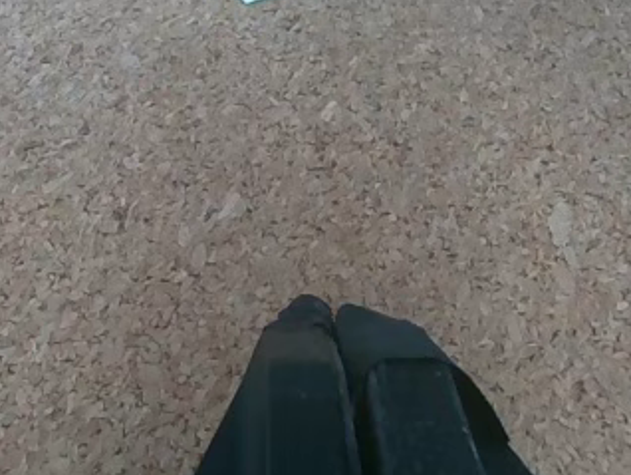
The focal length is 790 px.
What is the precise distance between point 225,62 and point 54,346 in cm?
6.0

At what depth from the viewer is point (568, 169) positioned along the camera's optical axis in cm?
12.5

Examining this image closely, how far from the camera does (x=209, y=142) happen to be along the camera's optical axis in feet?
0.418

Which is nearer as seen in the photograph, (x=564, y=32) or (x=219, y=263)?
(x=219, y=263)

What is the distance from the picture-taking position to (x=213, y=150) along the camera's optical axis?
12.6cm

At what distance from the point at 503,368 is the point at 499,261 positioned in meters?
0.017

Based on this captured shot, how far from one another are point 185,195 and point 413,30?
0.178ft

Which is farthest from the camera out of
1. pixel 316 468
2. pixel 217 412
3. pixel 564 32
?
pixel 564 32

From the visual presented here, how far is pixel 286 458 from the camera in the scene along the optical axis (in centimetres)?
6.2

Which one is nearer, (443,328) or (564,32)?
(443,328)

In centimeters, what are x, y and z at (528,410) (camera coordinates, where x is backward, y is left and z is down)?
(-10.1, -2.7, 2.2)

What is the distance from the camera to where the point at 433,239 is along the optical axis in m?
0.116

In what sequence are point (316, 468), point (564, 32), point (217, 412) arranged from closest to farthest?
point (316, 468)
point (217, 412)
point (564, 32)

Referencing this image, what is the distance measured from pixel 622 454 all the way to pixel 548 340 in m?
0.017

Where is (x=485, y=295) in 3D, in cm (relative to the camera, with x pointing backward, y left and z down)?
(-11.1, -2.4, 0.8)

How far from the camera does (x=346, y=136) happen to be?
128 mm

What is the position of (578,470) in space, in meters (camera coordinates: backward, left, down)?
(-0.096, -0.032, 0.029)

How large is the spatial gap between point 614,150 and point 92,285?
0.084 metres

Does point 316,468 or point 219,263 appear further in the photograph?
point 219,263

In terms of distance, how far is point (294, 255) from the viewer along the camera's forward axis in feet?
0.376

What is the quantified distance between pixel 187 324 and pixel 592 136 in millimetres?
72

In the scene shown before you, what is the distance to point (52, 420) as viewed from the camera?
0.098 meters

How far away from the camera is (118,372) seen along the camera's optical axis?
10.3 cm
